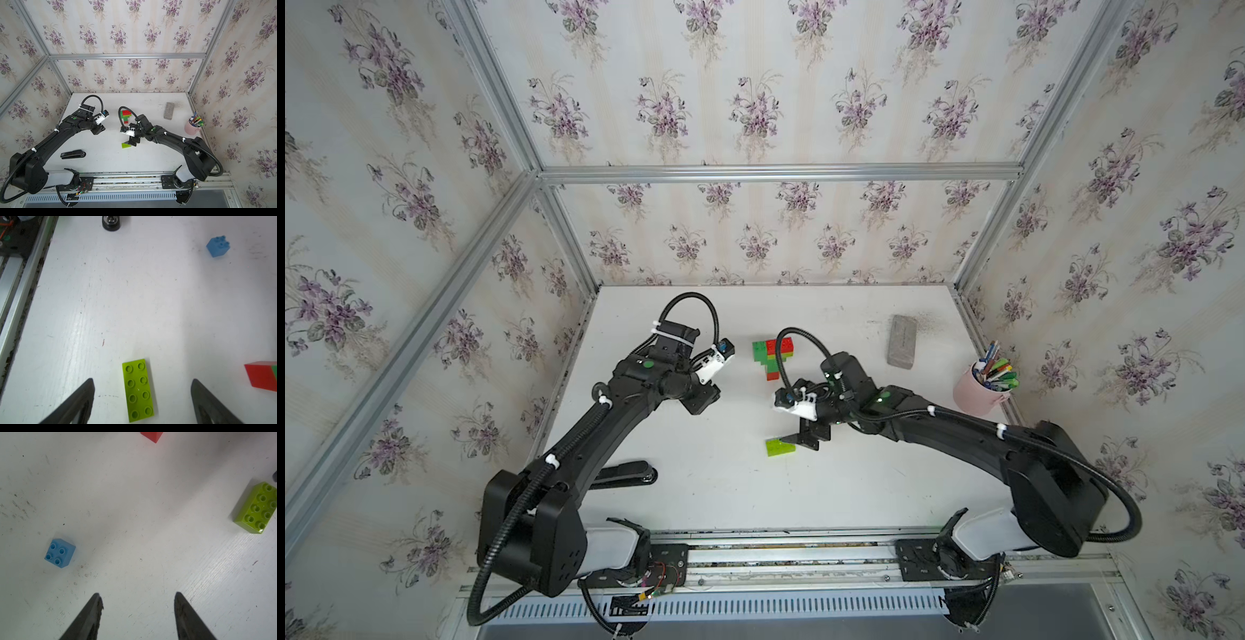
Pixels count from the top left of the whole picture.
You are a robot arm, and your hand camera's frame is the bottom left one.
**How far ahead of your fingertips is the small blue brick at (59, 553), counting only the way the gripper faces?
[a] 6.1 cm
[b] 10.8 cm**
[b]

**distance left right from fingers to the small blue brick at (59, 553)?
[a] right: 11.9 cm
[b] left: 11.9 cm**
[b]

